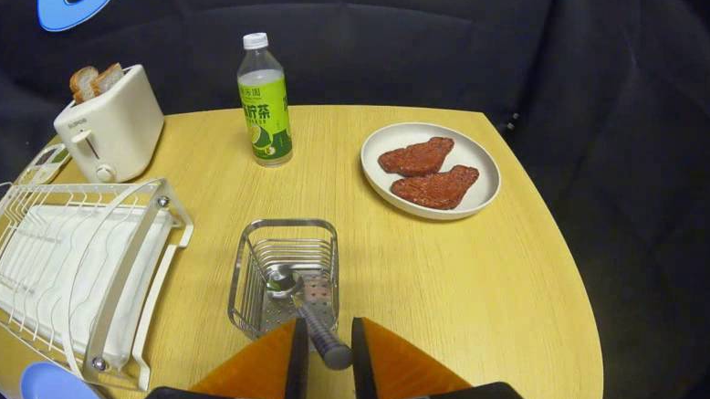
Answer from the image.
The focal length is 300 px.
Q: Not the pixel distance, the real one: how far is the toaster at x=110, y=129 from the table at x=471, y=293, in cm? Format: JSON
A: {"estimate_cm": 52.1}
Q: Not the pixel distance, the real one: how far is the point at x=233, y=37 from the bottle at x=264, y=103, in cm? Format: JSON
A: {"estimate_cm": 31.1}
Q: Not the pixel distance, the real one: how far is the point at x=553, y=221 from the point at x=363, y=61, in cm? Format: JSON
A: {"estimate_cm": 50.8}
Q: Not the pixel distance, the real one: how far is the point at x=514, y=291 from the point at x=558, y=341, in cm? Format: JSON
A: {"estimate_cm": 9.4}
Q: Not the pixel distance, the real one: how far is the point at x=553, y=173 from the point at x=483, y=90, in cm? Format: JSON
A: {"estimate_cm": 31.8}
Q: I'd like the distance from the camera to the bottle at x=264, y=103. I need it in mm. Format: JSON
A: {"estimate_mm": 343}
